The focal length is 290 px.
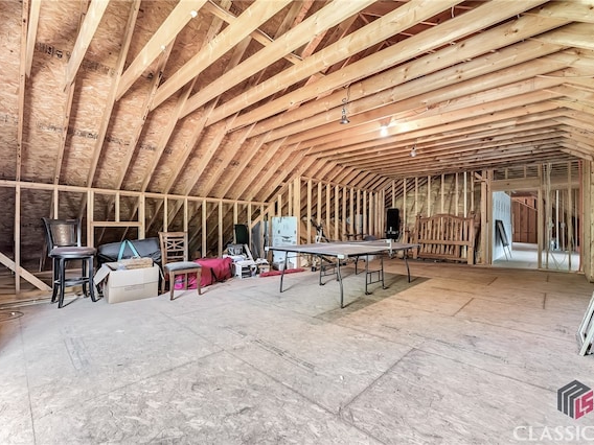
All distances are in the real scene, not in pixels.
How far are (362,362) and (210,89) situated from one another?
146 inches

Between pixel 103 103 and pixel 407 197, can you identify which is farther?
pixel 407 197

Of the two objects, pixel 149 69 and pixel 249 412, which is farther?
pixel 149 69

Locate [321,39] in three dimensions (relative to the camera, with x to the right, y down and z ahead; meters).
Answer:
(0.32, -2.33, 3.64)

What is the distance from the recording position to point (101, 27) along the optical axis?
11.1 feet

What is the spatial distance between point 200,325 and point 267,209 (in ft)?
15.9

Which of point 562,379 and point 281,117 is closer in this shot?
point 562,379

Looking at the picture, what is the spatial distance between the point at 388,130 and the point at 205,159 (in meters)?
3.48

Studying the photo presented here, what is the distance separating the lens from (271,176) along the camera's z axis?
22.4 ft

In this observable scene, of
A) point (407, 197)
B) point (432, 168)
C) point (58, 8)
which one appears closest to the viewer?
point (58, 8)

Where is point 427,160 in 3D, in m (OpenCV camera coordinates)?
(3.40, -1.62, 7.32)

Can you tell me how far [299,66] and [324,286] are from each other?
134 inches

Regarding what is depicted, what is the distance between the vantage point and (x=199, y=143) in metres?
5.35

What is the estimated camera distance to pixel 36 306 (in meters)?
4.06

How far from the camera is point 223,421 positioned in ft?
5.30

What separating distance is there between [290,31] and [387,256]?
8.13m

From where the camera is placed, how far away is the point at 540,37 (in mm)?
2652

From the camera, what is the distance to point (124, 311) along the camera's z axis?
12.2ft

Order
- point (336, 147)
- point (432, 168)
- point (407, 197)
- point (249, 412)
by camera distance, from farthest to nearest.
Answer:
point (407, 197) → point (432, 168) → point (336, 147) → point (249, 412)

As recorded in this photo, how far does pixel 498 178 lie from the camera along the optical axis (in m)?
8.70

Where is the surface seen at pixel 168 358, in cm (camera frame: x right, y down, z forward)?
(-103, 111, 238)

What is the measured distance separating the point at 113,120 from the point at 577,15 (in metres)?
5.35

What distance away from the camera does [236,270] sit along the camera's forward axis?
6.06 meters
